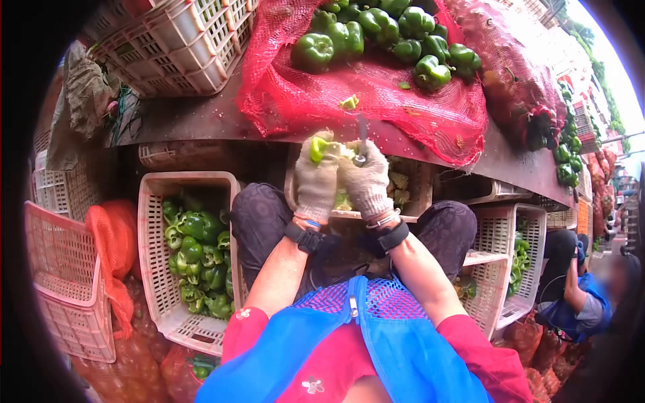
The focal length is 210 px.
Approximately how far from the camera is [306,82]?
0.354m

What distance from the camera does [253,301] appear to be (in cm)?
26.4

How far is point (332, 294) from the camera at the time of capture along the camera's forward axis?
0.268 meters

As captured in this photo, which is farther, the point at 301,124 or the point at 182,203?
the point at 182,203

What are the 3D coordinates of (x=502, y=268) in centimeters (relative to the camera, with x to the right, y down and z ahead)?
(58.7, 21.8, 55.8)

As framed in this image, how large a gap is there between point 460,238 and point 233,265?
0.480 meters

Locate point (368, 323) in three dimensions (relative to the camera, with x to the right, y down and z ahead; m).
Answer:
(0.032, 0.132, 0.208)

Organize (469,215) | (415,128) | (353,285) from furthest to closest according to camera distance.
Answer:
(415,128) > (469,215) > (353,285)

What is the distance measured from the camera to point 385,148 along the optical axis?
16.09 inches

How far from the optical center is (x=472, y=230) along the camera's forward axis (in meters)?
0.338

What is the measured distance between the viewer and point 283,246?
11.75 inches

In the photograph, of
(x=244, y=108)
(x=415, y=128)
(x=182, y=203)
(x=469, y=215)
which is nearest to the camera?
(x=244, y=108)

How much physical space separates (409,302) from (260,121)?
0.396m

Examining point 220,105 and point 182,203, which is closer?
point 220,105

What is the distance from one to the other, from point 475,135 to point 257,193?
18.80 inches

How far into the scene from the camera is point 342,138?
1.300 feet

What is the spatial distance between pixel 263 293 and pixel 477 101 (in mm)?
642

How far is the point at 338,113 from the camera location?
1.136 feet

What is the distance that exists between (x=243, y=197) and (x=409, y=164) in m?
0.456

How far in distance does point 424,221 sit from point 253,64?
0.462m

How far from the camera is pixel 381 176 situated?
30.7 centimetres

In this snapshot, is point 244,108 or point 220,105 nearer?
point 244,108

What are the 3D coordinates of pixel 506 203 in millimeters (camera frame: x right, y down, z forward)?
(643, -20, 613)
